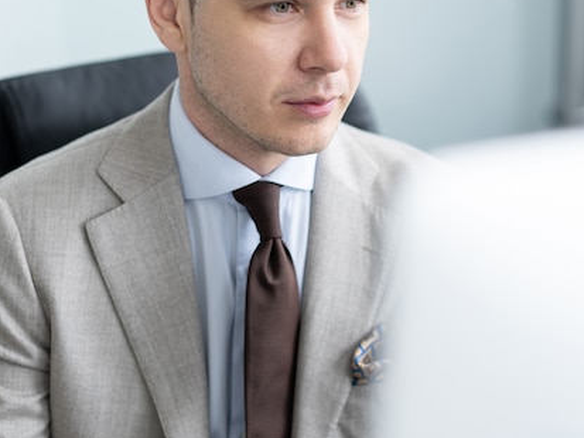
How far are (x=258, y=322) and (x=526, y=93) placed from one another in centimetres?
203

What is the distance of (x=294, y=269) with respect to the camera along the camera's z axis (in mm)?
1188

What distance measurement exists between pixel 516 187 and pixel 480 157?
27 millimetres

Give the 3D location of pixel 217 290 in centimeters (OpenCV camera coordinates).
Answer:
(-8, 7, 118)

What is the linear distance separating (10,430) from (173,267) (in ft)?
0.72

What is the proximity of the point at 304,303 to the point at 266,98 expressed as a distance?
0.21 m

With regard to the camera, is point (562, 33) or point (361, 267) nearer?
point (361, 267)

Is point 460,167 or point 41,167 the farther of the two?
point 41,167

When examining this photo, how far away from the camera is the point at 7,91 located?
139 centimetres

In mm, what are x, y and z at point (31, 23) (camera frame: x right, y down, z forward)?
(-532, -401, 2399)

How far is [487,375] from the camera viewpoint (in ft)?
2.11

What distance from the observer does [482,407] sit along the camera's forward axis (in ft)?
2.13

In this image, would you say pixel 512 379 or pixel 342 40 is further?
pixel 342 40

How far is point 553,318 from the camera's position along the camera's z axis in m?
0.64

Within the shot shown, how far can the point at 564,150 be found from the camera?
0.63 metres

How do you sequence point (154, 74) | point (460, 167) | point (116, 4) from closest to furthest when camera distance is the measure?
1. point (460, 167)
2. point (154, 74)
3. point (116, 4)

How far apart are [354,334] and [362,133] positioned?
27 cm

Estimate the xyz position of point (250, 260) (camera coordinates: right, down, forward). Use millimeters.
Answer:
(-41, 41, 1162)

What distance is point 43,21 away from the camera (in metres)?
2.41

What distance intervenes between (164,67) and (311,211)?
37 cm

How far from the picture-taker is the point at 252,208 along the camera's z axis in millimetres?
1171

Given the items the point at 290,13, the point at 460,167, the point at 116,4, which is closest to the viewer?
the point at 460,167

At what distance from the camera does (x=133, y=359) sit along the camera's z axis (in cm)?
117
